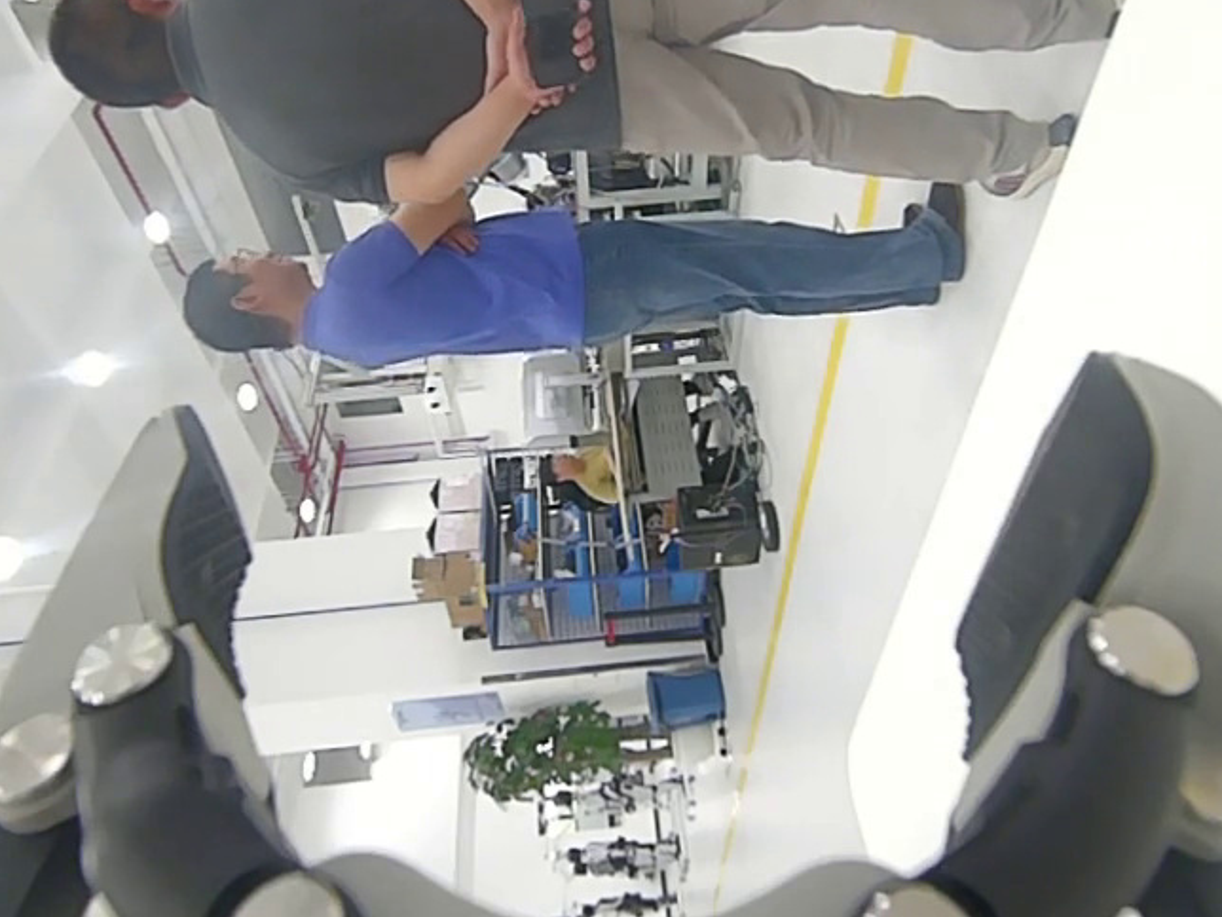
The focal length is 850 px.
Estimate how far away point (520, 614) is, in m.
5.710
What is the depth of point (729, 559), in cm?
443.9
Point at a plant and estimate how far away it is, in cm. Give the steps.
Position in the image: (568, 741)
Opposite edges: (467, 775), (617, 727)
Apparent size = sqrt((617 - 467)^2 + (775 - 727)^2) = 157 px
Physical size ≈ 111.3 cm
Depth = focal length * physical size / apparent size = 850 * 111.3 / 157 = 602.6 cm
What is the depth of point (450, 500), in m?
5.886
